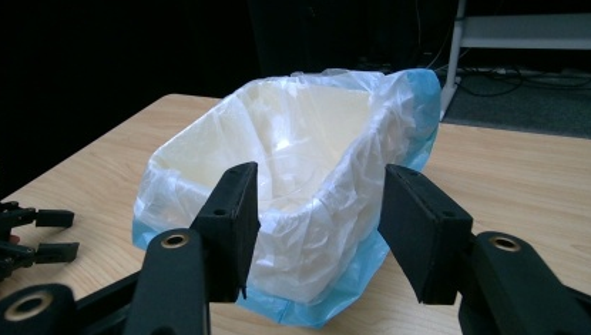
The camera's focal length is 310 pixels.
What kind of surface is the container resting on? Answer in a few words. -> A light wood-look tabletop.
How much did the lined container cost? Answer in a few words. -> Can't tell from the photo.
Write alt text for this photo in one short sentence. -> Black gripper jaws reach toward a blue bin lined with a translucent plastic bag.
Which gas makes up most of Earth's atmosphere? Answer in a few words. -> Nitrogen.
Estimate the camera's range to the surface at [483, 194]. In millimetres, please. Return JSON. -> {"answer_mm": 337}
